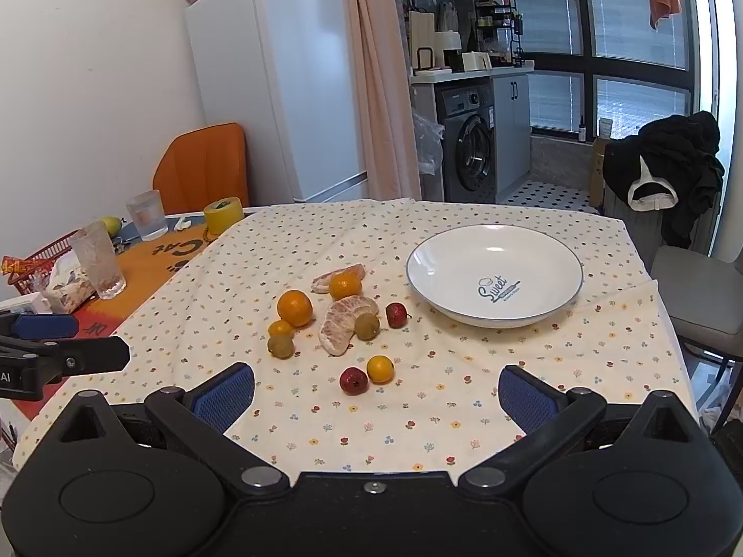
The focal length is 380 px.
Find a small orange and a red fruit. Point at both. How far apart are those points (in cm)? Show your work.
Small orange: pixel (293, 305), depth ~ 41.6 cm
Red fruit: pixel (353, 381), depth ~ 32.8 cm
Offset across the image ~ 9.3 cm
Depth offset = 41.6 - 32.8 = 8.8 cm
Straight-line distance = sqrt(offset across the image**2 + depth offset**2) = sqrt(9.3**2 + 8.8**2) = 12.8 cm
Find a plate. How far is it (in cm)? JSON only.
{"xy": [490, 276], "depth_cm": 45.7}
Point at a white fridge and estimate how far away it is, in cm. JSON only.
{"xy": [271, 31], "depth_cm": 95.3}
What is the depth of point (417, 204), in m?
0.68
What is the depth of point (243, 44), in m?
1.03
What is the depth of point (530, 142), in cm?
259.3
